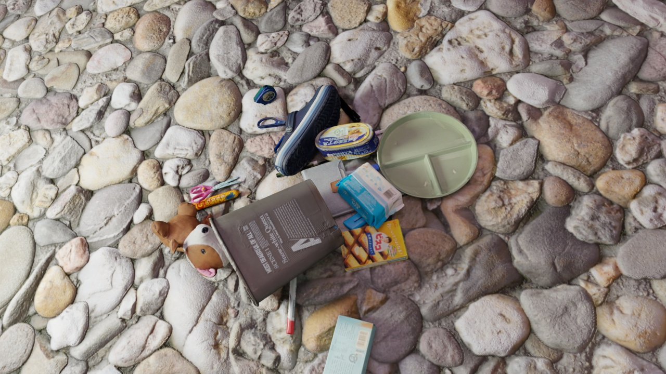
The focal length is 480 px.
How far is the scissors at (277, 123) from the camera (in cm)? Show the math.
Edges: (302, 115), (274, 152)
Real size across the line of sight ≈ 12.1 cm
Size in pixels = √((302 − 274)² + (152 − 115)²) = 46 px
Depth = focal length × real size ÷ size in pixels = 480 × 12.1 ÷ 46 = 126.3 cm
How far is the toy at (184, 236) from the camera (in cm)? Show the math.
Edges: (154, 221), (213, 279)
Real size across the line of sight ≈ 19.1 cm
Size in pixels = √((213 − 154)² + (279 − 221)²) = 83 px
Depth = focal length × real size ÷ size in pixels = 480 × 19.1 ÷ 83 = 110.5 cm
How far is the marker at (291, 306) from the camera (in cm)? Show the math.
Edges: (293, 279), (290, 334)
Real size across the line of sight ≈ 12.2 cm
Size in pixels = √((293 − 290)² + (334 − 279)²) = 55 px
Depth = focal length × real size ÷ size in pixels = 480 × 12.2 ÷ 55 = 106.5 cm
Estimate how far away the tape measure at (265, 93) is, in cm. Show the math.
Edges: (254, 96), (276, 96)
Real size across the line of sight ≈ 5.9 cm
Size in pixels = 276 − 254 = 22 px
Depth = focal length × real size ÷ size in pixels = 480 × 5.9 ÷ 22 = 128.7 cm
